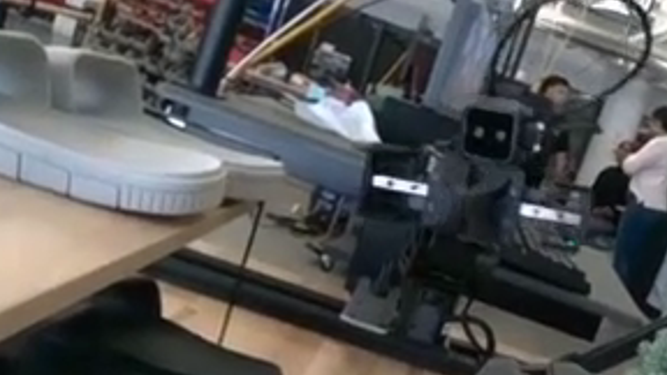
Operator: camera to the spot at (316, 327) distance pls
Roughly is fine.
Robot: The spot at (316, 327) sits 76 cm from the camera.
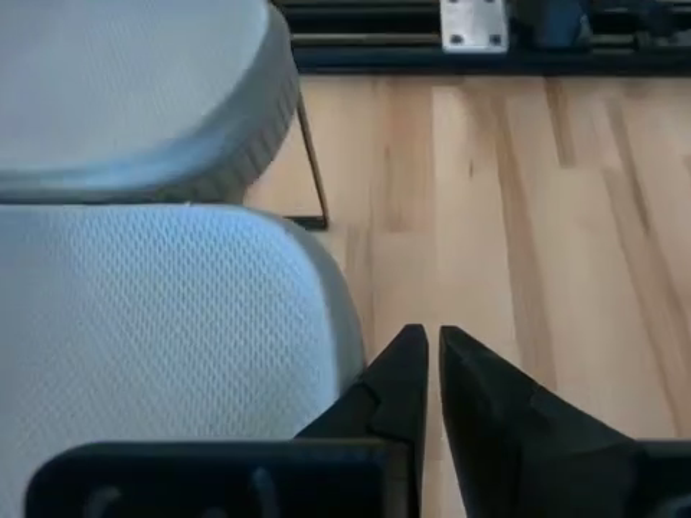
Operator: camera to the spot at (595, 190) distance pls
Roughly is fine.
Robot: The spot at (595, 190) sits 29 cm from the camera.
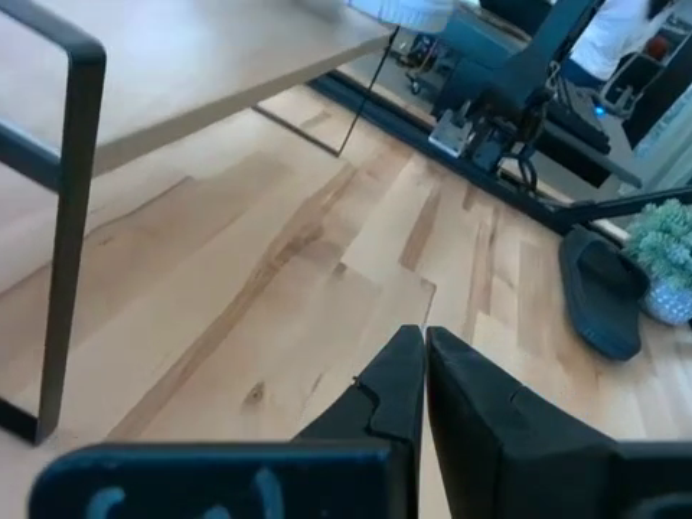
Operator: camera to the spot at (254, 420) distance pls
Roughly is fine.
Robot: The spot at (254, 420) sits 26 cm from the camera.
